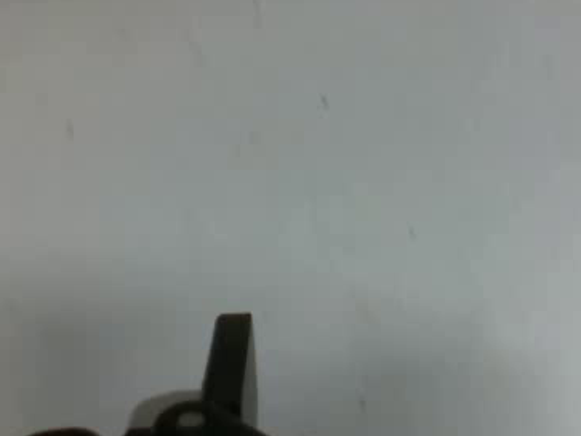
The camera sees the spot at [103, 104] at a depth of 317 mm.
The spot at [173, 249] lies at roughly 309 mm from the camera.
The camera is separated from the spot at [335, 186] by 308 mm.
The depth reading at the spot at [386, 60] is 313 mm.
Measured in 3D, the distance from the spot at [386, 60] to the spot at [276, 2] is 41 mm.
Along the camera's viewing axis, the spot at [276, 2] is 318 mm out.
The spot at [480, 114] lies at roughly 308 mm from the camera.
